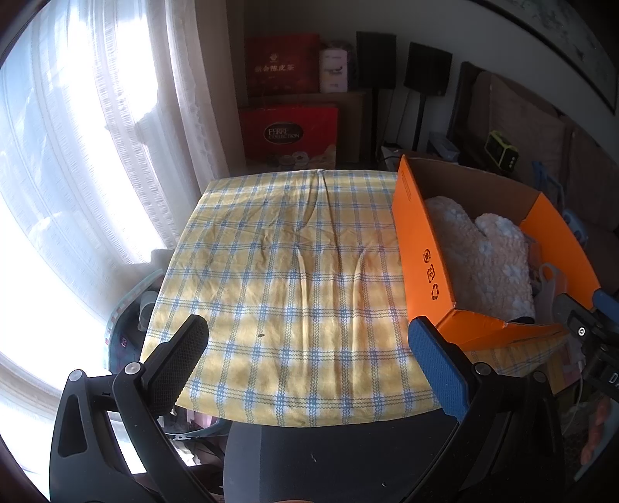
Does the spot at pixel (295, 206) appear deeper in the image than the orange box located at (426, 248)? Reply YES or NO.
YES.

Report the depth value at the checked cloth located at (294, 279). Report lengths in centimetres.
Around 27.6 centimetres.

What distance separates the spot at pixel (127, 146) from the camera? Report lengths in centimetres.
Approximately 31.5 centimetres.

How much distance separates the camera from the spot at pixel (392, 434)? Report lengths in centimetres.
It's roughly 16.5 centimetres from the lens.

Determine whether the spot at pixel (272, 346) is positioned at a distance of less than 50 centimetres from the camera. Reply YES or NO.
YES.

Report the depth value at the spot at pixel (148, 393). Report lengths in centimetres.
The spot at pixel (148, 393) sits about 5.3 centimetres away.

